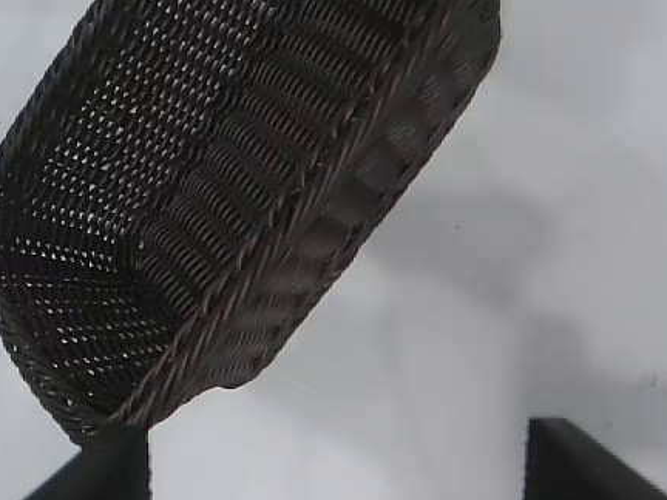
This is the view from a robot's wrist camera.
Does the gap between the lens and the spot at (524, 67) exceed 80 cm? nope
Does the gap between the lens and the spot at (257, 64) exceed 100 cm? nope
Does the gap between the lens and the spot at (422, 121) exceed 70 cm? nope
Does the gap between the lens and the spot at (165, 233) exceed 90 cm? nope
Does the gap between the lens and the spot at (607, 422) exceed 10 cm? yep
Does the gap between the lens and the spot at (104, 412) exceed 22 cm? yep
